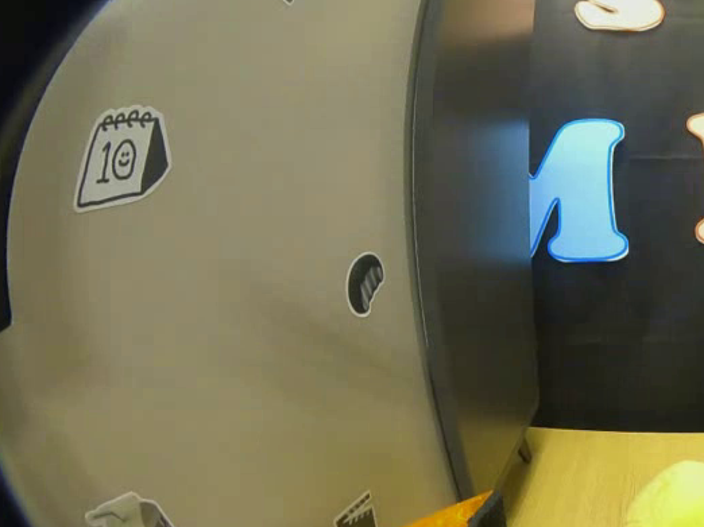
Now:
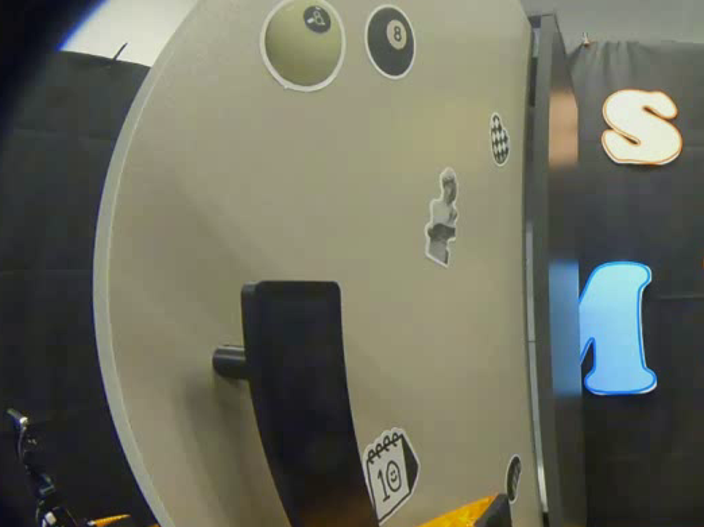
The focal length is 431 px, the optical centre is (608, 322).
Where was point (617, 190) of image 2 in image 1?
[588, 53]
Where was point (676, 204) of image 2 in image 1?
[656, 68]
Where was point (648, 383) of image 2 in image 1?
[618, 249]
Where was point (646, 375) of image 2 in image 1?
[617, 240]
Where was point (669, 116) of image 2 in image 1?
out of view
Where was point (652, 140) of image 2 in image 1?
[630, 10]
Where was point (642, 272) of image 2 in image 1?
[615, 129]
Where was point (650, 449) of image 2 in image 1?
[623, 332]
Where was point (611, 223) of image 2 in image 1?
[580, 83]
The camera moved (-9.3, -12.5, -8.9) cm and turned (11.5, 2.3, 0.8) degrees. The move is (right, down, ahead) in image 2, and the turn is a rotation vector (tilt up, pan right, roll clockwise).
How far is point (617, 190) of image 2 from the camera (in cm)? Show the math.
Same point in image 1: (588, 53)
Lens distortion: too large to triangulate
Estimated depth: about 91.3 cm
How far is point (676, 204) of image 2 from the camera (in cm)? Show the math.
Same point in image 1: (656, 68)
Lens distortion: too large to triangulate
Estimated depth: about 91.9 cm
